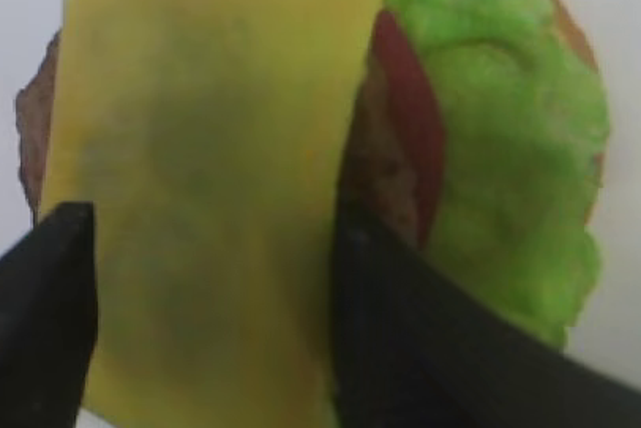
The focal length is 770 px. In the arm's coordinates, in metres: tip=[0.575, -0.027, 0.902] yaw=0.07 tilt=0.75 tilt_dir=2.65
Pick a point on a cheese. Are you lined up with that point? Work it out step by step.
Cheese: at (196, 220)
Where the gripper would land, going straight down: (224, 254)
Error right in the image ≈ -0.006 m
Error up in the image ≈ 0.005 m
Image right, in the arm's axes = (cos(yaw), sin(yaw)) = (cos(0.07), sin(0.07)) = (0.998, 0.070)
Image up, in the arm's axes = (-sin(yaw), cos(yaw)) = (-0.070, 0.998)
Move = error right × image right + error up × image up = -0.006 × (0.998, 0.070) + 0.005 × (-0.070, 0.998) = (-0.006, 0.005) m
New position = tip + move = (0.575, -0.027) + (-0.006, 0.005) = (0.569, -0.022) m
Length of the move = √((-0.006)² + 0.005²) = 0.008 m
Lined up (within 0.02 m)? 0.008 < 0.02, so yes
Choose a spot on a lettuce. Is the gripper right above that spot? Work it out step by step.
Lettuce: at (476, 125)
Where the gripper would land, going straight down: (224, 254)
Error right in the image ≈ 0.029 m
Error up in the image ≈ 0.021 m
Image right, in the arm's axes = (cos(yaw), sin(yaw)) = (cos(0.07), sin(0.07)) = (0.998, 0.070)
Image up, in the arm's axes = (-sin(yaw), cos(yaw)) = (-0.070, 0.998)
Move = error right × image right + error up × image up = 0.029 × (0.998, 0.070) + 0.021 × (-0.070, 0.998) = (0.027, 0.023) m
New position = tip + move = (0.575, -0.027) + (0.027, 0.023) = (0.602, -0.004) m
Length of the move = √(0.027² + 0.023²) = 0.035 m
Lined up (within 0.02 m)? 0.035 ≥ 0.02, so no
